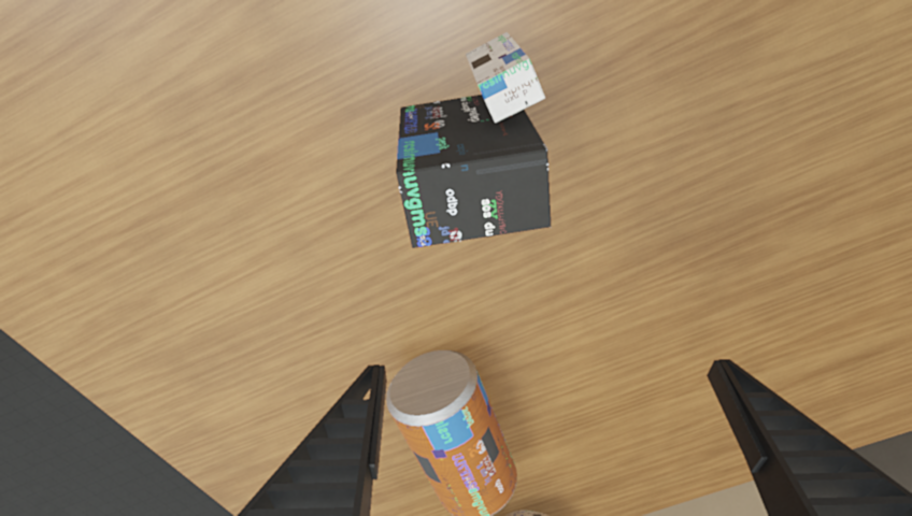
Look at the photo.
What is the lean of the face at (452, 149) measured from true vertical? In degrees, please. 0°
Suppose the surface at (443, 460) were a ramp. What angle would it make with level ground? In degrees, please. 9°
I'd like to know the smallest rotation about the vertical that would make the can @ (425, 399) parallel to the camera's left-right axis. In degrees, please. 73°
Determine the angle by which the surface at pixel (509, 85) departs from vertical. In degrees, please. 90°
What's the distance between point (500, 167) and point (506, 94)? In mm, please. 36 mm
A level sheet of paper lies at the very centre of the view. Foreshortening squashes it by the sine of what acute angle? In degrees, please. 58°
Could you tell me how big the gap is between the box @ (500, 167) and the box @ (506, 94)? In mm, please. 5 mm
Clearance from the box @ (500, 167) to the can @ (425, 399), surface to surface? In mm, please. 137 mm
